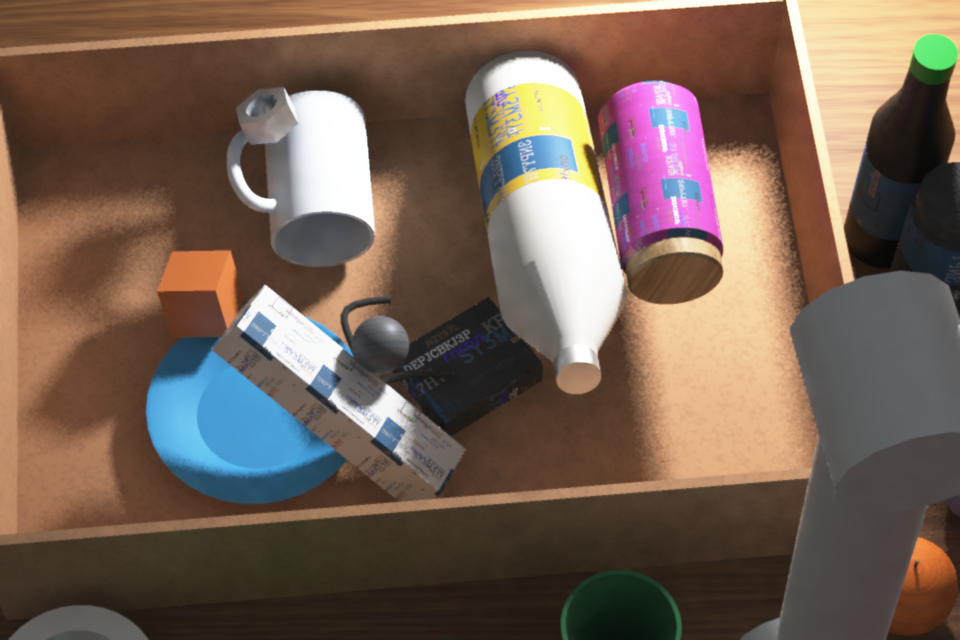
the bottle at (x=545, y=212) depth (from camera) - 1.63 m
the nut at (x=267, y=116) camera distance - 1.71 m
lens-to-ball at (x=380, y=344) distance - 1.62 m
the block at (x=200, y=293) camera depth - 1.68 m
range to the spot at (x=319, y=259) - 1.77 m
